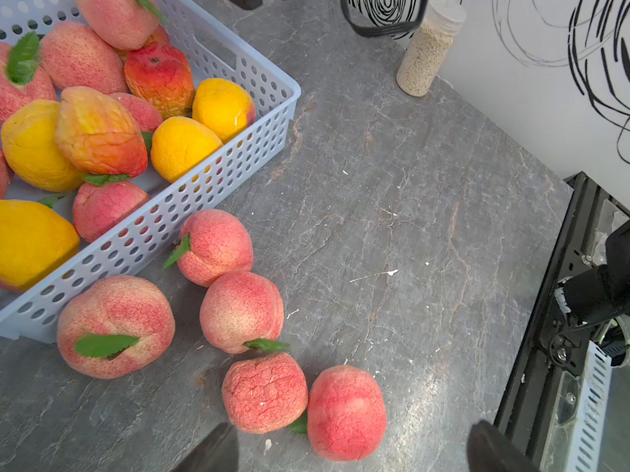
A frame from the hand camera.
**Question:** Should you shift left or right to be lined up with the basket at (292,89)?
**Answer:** Left for the basket at (292,89).

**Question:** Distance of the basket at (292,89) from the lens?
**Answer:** Its depth is about 34.6 cm.

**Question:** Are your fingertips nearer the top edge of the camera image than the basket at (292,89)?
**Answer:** No.

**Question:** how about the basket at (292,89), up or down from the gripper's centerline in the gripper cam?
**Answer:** Up, as the camera sees it.

